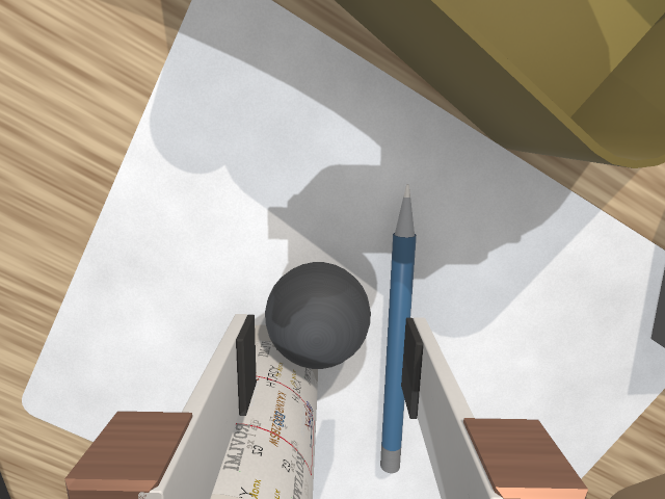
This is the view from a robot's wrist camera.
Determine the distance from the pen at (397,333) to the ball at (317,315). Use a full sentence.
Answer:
The direct distance between the pen at (397,333) and the ball at (317,315) works out to 5.2 centimeters.
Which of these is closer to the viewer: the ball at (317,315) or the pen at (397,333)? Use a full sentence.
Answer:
When the ball at (317,315) and the pen at (397,333) are compared by distance to the camera, the closer is the ball.
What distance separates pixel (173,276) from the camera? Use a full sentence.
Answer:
Measured from the camera, pixel (173,276) is 19.0 centimeters away.
